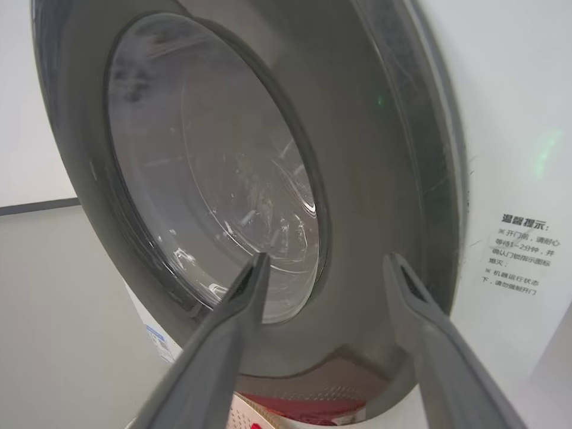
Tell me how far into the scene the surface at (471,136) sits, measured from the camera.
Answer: Approx. 0.138 metres
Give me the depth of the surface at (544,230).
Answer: Approx. 0.133 metres
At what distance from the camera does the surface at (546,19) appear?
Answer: Approx. 0.104 metres
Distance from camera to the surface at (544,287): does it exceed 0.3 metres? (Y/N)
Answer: N
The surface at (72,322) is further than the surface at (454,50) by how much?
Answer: Approx. 0.652 metres
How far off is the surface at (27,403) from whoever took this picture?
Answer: Approx. 0.583 metres
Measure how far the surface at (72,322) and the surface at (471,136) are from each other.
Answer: Approx. 0.956 metres
